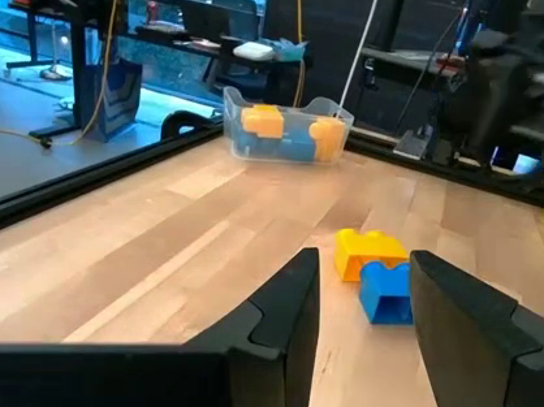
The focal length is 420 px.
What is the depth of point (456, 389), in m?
0.076
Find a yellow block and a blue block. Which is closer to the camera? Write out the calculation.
Yellow block: at (262, 118), depth: about 61.5 cm
Blue block: at (385, 288), depth: about 36.0 cm
Depths: 36.0 < 61.5
Answer: blue block
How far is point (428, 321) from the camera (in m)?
0.089
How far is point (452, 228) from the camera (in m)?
0.568
